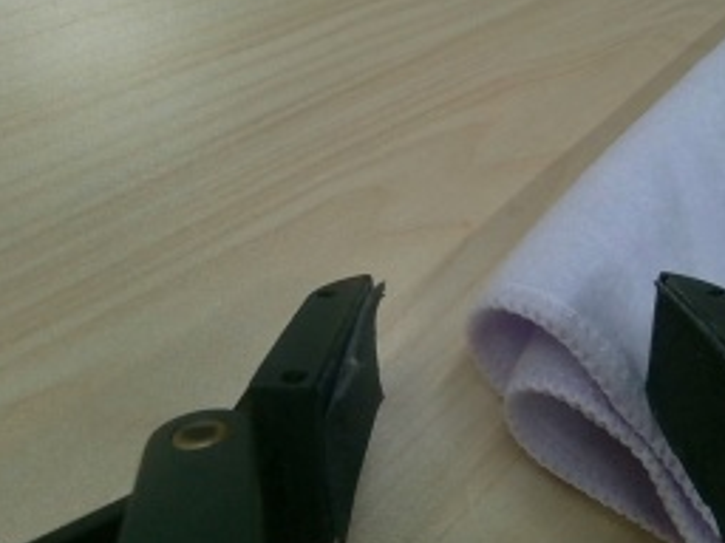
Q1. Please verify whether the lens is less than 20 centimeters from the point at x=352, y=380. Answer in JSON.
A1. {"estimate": true}

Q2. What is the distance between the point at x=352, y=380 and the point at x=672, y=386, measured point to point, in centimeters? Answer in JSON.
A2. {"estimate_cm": 4.7}

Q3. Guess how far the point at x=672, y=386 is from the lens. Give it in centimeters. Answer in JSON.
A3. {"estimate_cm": 8.4}

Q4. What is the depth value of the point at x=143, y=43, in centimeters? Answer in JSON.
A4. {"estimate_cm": 17.7}

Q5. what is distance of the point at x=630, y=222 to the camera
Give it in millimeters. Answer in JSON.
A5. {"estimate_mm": 133}

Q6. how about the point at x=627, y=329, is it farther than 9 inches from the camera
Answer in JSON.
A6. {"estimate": false}

